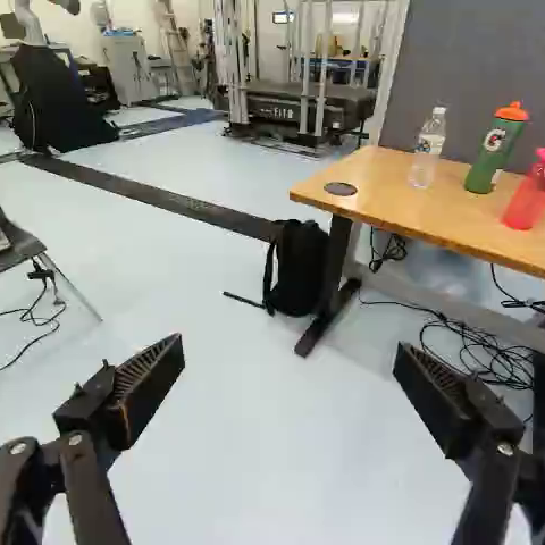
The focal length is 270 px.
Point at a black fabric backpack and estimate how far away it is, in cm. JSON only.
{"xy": [299, 243], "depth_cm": 108.0}
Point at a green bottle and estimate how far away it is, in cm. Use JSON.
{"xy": [511, 118], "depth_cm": 62.3}
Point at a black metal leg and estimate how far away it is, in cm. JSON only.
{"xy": [335, 298], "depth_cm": 118.4}
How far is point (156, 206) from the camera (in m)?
2.086
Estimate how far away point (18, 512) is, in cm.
7.9
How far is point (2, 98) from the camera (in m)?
3.666
